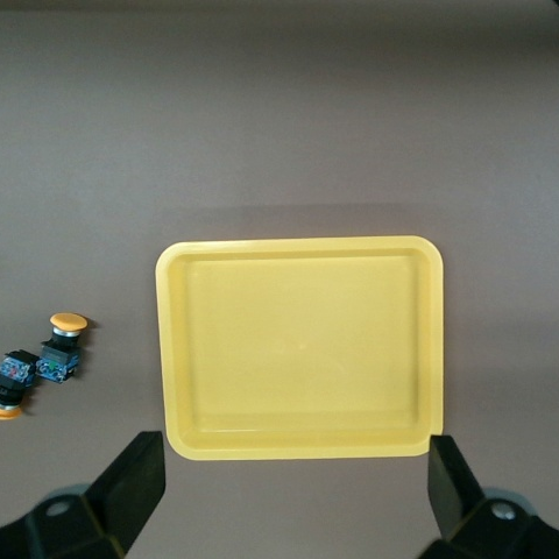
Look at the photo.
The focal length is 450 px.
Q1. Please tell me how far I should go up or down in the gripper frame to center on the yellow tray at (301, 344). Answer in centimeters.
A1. Down 6.3 centimetres.

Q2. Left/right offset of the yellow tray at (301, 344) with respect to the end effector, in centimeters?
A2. Left 2.3 centimetres.

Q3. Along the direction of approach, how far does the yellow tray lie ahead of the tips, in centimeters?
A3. Approximately 38.9 centimetres.

